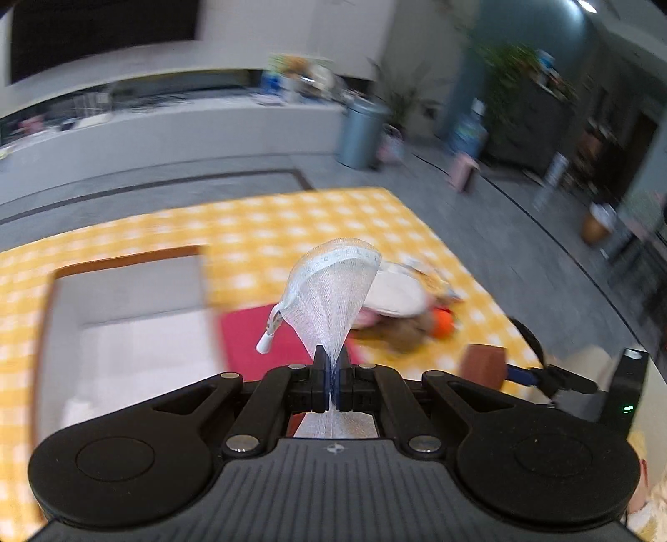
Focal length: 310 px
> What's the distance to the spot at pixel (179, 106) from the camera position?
136.5 cm
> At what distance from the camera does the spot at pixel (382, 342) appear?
44.2 cm
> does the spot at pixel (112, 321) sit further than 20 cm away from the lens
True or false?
True
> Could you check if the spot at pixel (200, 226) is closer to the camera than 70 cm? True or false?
True
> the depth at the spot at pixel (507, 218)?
184.5 cm
